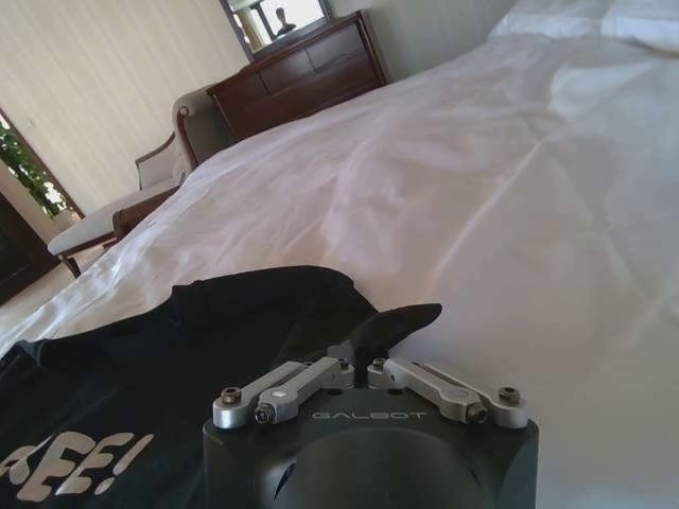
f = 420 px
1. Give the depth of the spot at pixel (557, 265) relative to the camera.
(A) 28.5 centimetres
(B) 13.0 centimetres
(A) 28.5 centimetres
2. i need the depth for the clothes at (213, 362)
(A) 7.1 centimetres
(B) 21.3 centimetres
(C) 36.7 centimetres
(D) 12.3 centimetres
(C) 36.7 centimetres
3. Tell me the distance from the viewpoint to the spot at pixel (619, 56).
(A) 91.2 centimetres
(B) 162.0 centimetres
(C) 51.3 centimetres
(C) 51.3 centimetres
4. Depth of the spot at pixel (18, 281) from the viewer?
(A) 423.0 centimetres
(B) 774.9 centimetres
(A) 423.0 centimetres
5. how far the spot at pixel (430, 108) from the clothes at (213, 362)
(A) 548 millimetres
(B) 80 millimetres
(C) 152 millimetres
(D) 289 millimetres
(A) 548 millimetres
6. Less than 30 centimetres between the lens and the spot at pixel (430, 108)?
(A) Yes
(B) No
(B) No
